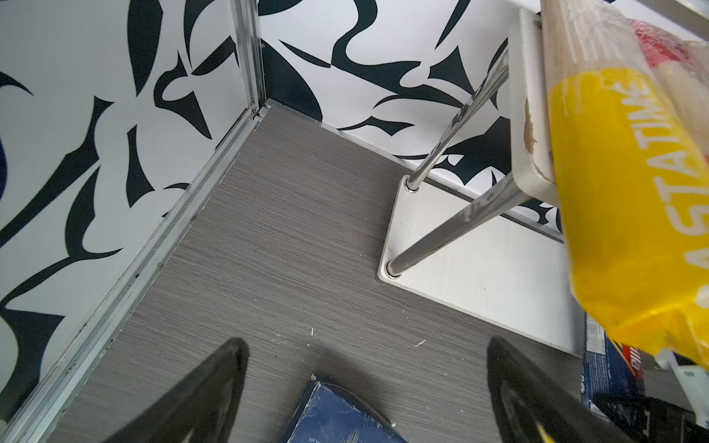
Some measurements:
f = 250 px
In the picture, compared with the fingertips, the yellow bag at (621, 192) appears higher.
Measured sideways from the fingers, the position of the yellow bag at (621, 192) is 11.8 centimeters to the right.
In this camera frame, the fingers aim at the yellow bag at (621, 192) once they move up.
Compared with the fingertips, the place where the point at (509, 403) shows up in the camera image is lower.
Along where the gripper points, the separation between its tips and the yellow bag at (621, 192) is 4.2 centimeters.
